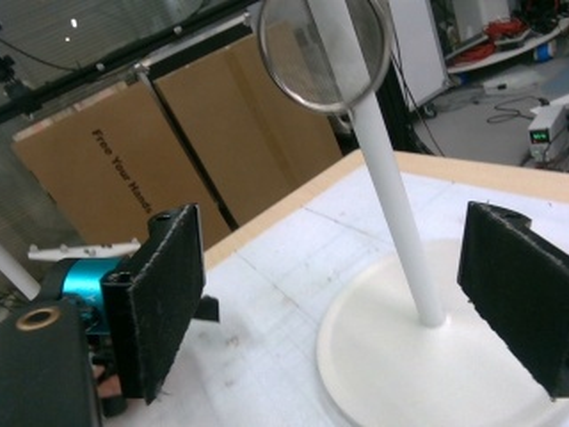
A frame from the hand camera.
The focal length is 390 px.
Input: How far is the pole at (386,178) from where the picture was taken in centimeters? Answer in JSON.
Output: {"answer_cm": 24.6}
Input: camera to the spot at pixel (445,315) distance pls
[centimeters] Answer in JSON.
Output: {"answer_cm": 31.2}
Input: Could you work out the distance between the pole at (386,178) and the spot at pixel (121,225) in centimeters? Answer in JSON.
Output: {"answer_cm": 194.4}
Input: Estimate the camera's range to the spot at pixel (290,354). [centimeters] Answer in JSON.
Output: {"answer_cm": 36.9}
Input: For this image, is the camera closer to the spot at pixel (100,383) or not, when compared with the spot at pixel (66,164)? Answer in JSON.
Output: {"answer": true}
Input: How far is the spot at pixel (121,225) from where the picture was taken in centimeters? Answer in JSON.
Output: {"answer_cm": 197.2}
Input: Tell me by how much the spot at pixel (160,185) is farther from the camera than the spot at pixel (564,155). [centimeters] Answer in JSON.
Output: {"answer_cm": 53.8}
